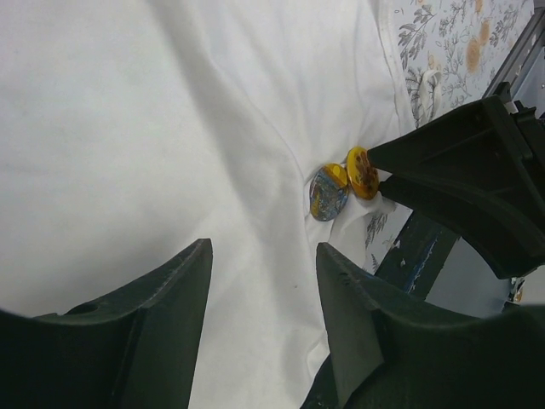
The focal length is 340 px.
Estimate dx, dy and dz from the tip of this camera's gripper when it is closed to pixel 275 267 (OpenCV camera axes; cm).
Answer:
(0.8, 2.4, 8.4)

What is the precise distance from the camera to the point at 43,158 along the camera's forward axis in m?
0.135

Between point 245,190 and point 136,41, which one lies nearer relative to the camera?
point 136,41

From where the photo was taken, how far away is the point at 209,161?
0.185m

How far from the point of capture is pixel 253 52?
0.627 feet

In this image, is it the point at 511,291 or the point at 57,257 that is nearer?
the point at 57,257

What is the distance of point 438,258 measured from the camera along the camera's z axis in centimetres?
42.6

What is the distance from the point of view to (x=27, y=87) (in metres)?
0.128

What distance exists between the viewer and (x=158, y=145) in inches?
6.52

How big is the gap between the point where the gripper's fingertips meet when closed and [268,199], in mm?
68

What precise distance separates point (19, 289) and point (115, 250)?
40mm

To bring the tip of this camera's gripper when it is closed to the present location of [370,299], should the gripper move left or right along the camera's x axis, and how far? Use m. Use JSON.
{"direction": "right", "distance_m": 0.027}

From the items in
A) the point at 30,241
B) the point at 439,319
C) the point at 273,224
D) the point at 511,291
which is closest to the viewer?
the point at 439,319

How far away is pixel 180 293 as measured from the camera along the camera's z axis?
0.097 m

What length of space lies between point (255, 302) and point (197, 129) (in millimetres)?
120

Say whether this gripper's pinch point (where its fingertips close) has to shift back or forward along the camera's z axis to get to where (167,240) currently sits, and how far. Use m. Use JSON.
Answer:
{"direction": "forward", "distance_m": 0.028}

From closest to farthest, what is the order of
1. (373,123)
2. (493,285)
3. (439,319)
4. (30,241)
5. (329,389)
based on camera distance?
(439,319)
(30,241)
(373,123)
(329,389)
(493,285)

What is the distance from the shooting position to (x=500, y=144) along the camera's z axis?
0.664 feet

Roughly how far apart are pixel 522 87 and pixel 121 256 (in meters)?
0.650

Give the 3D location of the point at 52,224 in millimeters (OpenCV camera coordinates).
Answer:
(-91, 7, 141)

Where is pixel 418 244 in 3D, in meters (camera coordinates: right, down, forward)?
(0.177, 0.043, 0.385)

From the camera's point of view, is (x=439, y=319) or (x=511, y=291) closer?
(x=439, y=319)

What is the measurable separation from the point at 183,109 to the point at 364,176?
6.16 inches

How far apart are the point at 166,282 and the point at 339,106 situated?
20.0 cm

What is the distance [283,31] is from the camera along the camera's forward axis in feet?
0.667

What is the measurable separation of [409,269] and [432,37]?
0.244 m

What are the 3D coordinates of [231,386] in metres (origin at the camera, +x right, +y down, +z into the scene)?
(-0.024, 0.122, 0.226)
